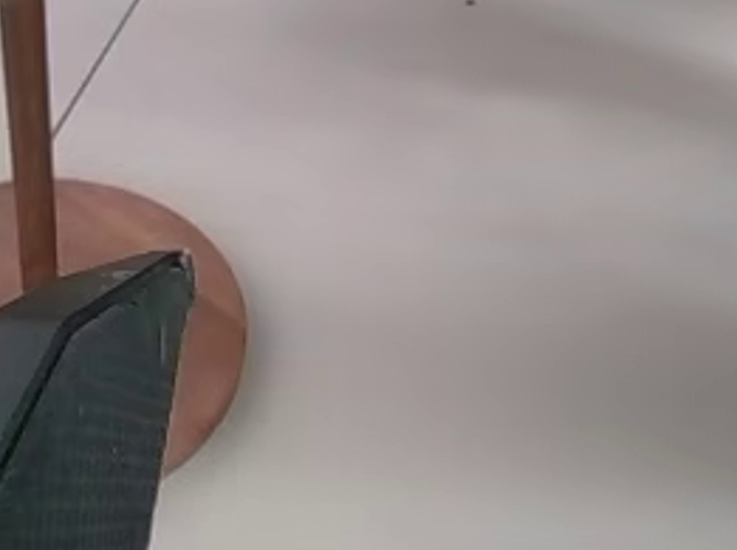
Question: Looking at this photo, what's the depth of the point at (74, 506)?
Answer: Maybe 7.8 centimeters.

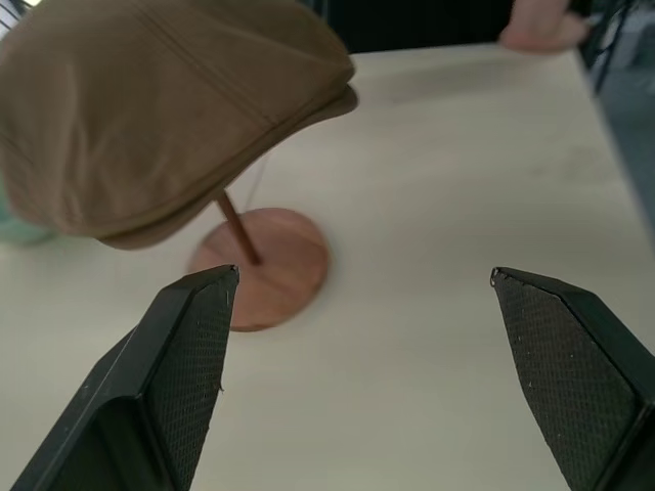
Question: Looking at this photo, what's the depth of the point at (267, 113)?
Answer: Maybe 19.8 centimeters.

